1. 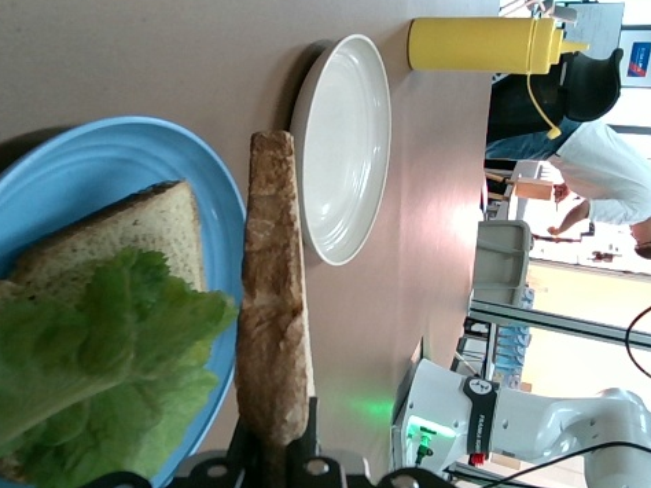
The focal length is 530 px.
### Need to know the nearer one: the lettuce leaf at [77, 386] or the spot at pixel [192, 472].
It looks like the spot at pixel [192, 472] is nearer.

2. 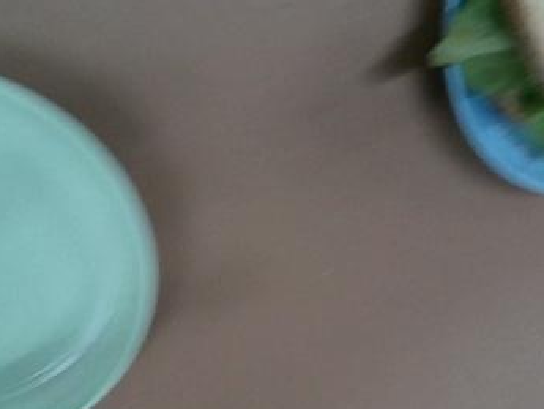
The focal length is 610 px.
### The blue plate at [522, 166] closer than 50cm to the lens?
yep

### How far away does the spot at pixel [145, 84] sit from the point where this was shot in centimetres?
29.0cm, roughly.

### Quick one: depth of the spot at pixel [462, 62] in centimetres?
Roughly 30.1cm from the viewpoint.

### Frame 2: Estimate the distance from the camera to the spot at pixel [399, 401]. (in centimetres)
The spot at pixel [399, 401] sits about 40.0cm away.

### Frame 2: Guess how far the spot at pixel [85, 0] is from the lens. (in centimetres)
Approximately 27.2cm.

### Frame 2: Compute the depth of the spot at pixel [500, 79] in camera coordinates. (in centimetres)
About 31.1cm from the camera.

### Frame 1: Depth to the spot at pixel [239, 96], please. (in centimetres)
33.9cm from the camera.

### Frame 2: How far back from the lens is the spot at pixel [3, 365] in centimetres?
Looks like 30.8cm.

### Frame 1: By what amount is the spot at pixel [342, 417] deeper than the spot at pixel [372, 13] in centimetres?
About 10.7cm further away.

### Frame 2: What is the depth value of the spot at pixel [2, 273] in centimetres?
That's 29.3cm.

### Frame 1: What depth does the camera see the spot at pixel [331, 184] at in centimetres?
49.0cm from the camera.

